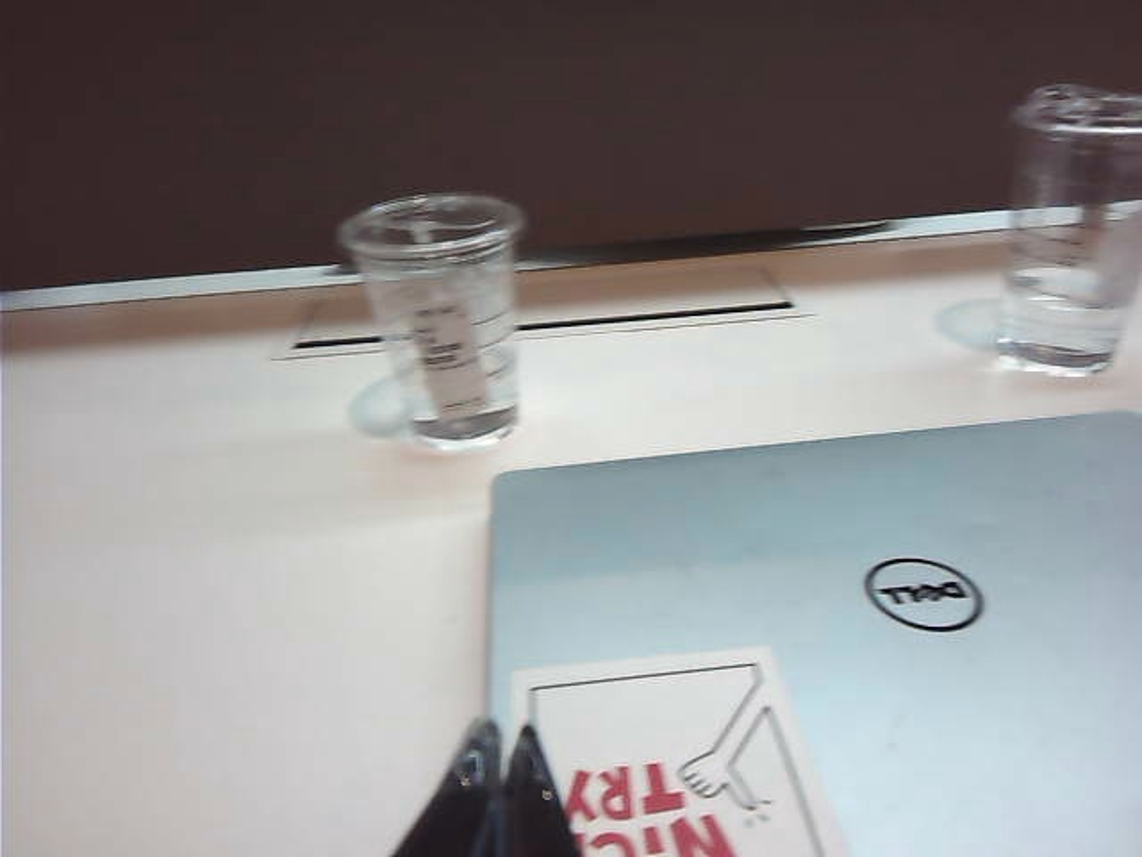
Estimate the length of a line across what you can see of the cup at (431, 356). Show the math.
True size ~ 13.6 cm
Edge pixels: (431, 195), (431, 445)
Size in the image = 445 - 195 = 250 px
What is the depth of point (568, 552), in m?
0.34
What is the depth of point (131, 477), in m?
0.45
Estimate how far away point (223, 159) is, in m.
0.64
